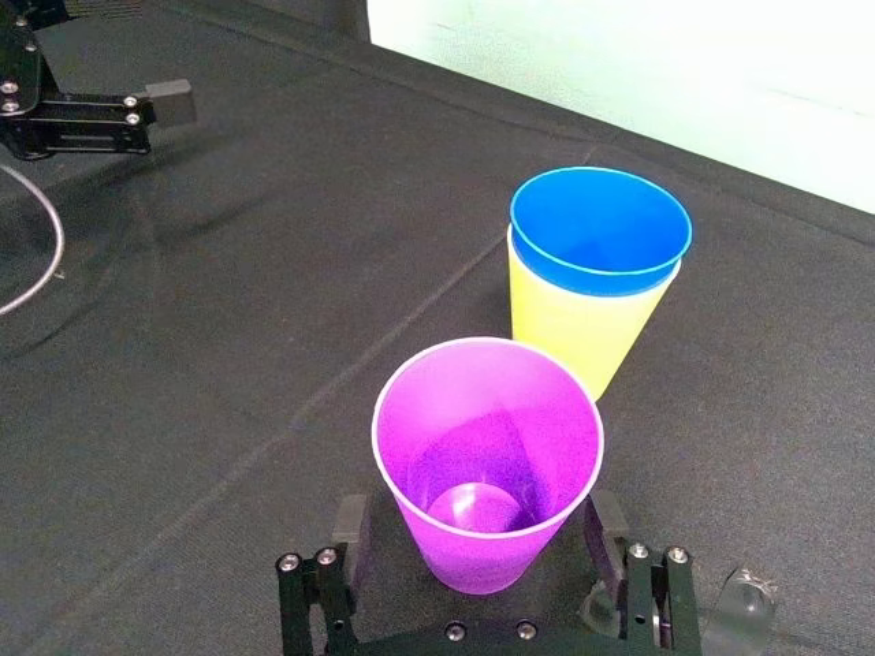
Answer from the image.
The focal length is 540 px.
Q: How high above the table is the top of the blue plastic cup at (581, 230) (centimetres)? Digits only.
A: 9
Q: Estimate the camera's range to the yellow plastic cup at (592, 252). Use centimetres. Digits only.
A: 23
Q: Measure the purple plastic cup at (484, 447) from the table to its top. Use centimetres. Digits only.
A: 8
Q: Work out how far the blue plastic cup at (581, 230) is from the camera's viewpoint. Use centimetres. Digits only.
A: 23
